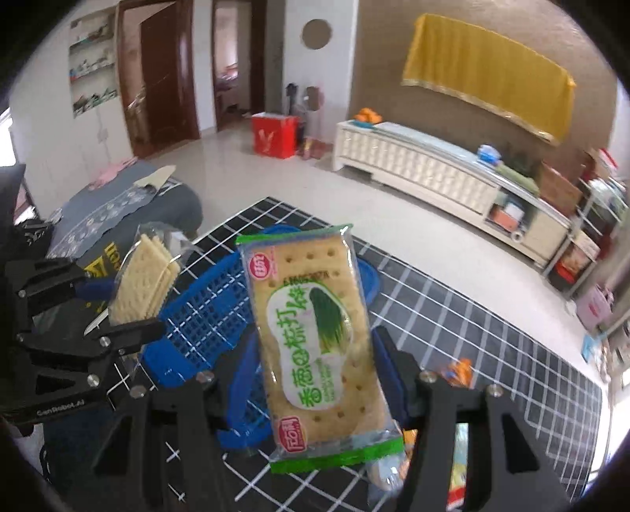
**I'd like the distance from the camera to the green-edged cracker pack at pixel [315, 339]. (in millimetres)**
108 mm

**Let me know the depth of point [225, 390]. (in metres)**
0.071 m

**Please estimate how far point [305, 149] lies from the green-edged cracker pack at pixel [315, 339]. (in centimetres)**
191.7 cm

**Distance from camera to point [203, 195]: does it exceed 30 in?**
Yes

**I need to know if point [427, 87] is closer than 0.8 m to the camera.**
No

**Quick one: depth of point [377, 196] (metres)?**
1.432 m

